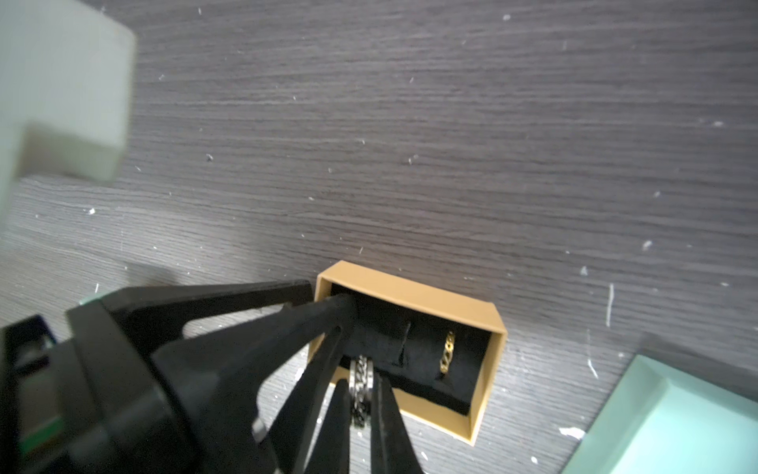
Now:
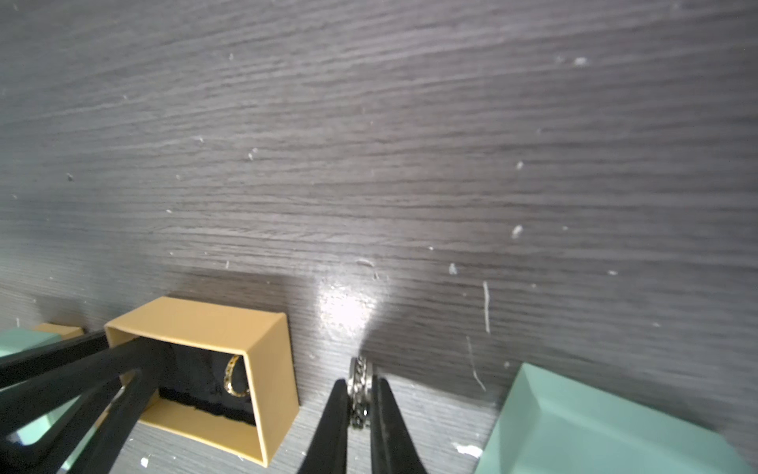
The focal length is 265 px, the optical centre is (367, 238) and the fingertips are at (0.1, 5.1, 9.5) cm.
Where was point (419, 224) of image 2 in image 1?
[559, 231]
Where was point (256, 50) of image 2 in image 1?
[437, 78]
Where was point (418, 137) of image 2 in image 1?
[572, 163]
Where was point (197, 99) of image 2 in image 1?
[368, 109]
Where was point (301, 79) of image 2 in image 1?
[474, 106]
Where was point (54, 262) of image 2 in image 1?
[163, 233]
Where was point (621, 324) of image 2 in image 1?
[727, 327]
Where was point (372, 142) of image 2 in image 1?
[530, 162]
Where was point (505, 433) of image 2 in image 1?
[619, 413]
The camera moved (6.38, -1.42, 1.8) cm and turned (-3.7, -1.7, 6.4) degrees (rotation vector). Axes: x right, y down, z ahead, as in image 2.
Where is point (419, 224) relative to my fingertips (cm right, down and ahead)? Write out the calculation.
In image 1: (559, 231)
Lens distortion: small
Corrected for the turn = (559, 231) rotated by (3.7, 1.7, -6.4) degrees = (570, 191)
Parallax in x = 570 - 419 = 151 px
Pixels from centre = 570 - 367 = 203 px
Depth = (focal length * move right - pixels from centre * move ahead) / parallax = (265 * 6.38 - 203 * 1.8) / 151 = (1690.7 - 365.4) / 151 = 1325.3 / 151 = 8.8 cm
Right of the camera = (x - centre x) * depth / focal length = (419 - 367) * 8.8 / 265 = 1.7 cm
Down from the camera = (y - centre y) * depth / focal length = (224 - 238) * 8.8 / 265 = -0.5 cm
From the fingertips = (right, down, depth) - fingertips = (1.7, -0.5, 8.8) - (0.1, 5.1, 9.5) = (1.6, -5.6, -0.7) cm
Would closing now pinch that exact spot? no
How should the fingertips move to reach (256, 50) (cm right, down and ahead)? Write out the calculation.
In image 1: (437, 78)
Lens distortion: small
Corrected for the turn = (437, 78) rotated by (3.7, 1.7, -6.4) degrees = (428, 45)
Parallax in x = 428 - 256 = 172 px
Pixels from centre = 428 - 367 = 61 px
Depth = (focal length * move right - pixels from centre * move ahead) / parallax = (265 * 6.38 - 61 * 1.8) / 172 = (1690.7 - 109.8) / 172 = 1580.9 / 172 = 9.2 cm
Right of the camera ~ -3.8 cm
Down from the camera ~ -6.1 cm
From the fingertips = (right, down, depth) - fingertips = (-3.8, -6.1, 9.2) - (0.1, 5.1, 9.5) = (-3.9, -11.2, -0.3) cm
Would closing now pinch that exact spot? no
